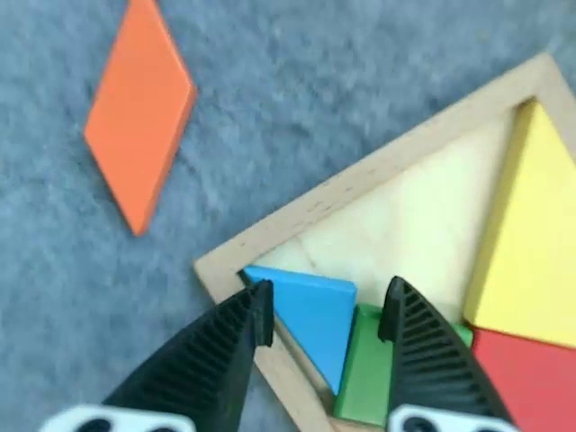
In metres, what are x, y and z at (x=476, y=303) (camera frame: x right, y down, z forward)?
(0.053, 0.026, 0.122)

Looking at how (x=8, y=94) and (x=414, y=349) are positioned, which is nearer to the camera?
(x=414, y=349)

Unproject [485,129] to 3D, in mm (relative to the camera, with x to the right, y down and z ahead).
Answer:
(57, -27, 125)

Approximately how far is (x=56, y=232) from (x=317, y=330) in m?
0.087

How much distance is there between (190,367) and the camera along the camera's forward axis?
0.290 feet

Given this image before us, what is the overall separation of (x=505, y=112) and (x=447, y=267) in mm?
51

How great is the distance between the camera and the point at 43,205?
12.8 centimetres

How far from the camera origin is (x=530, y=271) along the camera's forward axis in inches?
4.71

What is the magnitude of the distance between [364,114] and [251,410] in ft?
0.335

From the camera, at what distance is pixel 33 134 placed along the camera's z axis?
12.6cm

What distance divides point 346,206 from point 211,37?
0.066 metres

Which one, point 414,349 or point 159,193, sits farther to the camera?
point 159,193

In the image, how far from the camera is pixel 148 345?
0.131 meters

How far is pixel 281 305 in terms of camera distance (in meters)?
0.123

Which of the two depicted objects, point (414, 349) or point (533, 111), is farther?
point (533, 111)

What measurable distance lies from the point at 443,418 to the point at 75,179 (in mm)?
120

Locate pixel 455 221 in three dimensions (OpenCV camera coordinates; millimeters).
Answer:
(49, 2, 127)

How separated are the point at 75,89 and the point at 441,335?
0.126 m

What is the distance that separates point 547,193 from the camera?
0.118 metres

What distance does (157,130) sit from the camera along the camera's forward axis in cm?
11.7

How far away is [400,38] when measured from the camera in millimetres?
126
